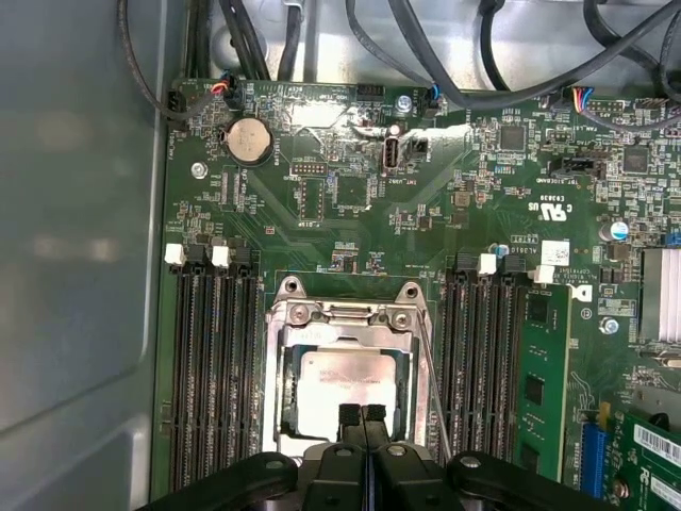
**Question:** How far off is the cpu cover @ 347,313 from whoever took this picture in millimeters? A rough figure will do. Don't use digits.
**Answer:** One hundred ninety-one millimetres

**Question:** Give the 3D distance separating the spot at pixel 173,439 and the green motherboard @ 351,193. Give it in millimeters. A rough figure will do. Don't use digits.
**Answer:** One hundred forty-two millimetres

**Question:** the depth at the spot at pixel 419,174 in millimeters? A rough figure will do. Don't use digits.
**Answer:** One hundred ninety-seven millimetres

